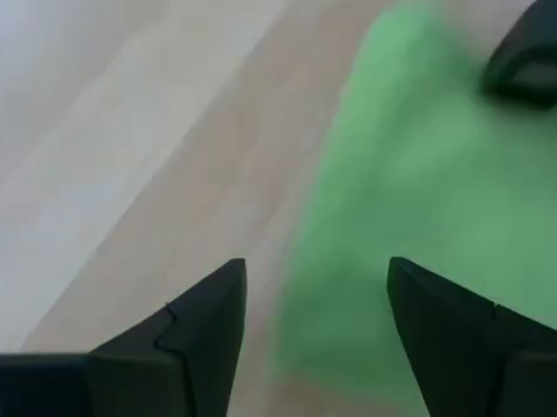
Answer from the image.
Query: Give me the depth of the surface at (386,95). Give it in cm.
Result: 16.2 centimeters
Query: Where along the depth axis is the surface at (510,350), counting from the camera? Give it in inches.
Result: 2.3 inches
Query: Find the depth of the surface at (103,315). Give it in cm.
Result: 12.5 centimeters
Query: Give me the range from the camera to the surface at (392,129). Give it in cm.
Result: 15.7 centimeters
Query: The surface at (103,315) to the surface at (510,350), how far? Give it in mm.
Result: 117 millimeters
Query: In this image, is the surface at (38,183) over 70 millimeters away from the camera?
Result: yep
